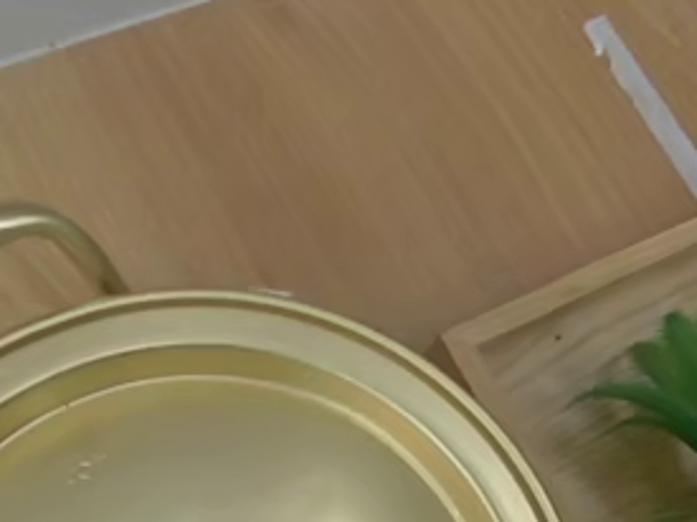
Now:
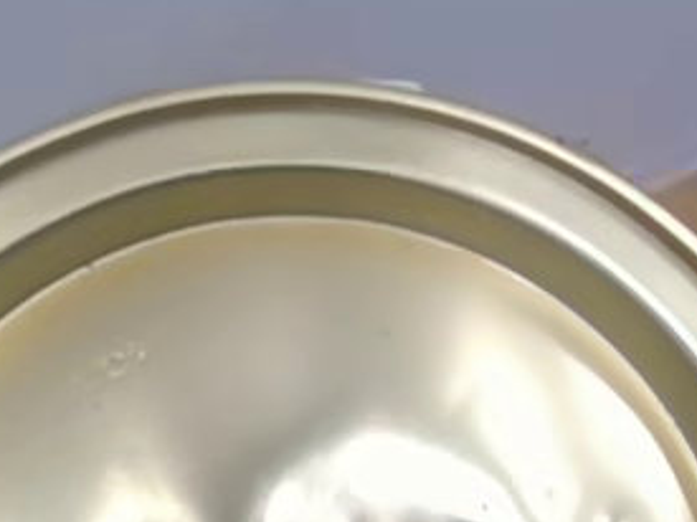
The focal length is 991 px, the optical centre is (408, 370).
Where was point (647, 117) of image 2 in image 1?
out of view
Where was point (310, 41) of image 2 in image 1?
out of view
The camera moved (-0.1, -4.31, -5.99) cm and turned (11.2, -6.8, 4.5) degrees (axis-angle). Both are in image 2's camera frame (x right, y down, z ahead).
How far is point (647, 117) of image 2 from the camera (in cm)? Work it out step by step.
In image 1: out of view, so can't triangulate
Estimated depth ≈ 41.8 cm
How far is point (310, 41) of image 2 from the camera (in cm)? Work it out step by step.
In image 1: out of view, so can't triangulate
Estimated depth ≈ 27.2 cm
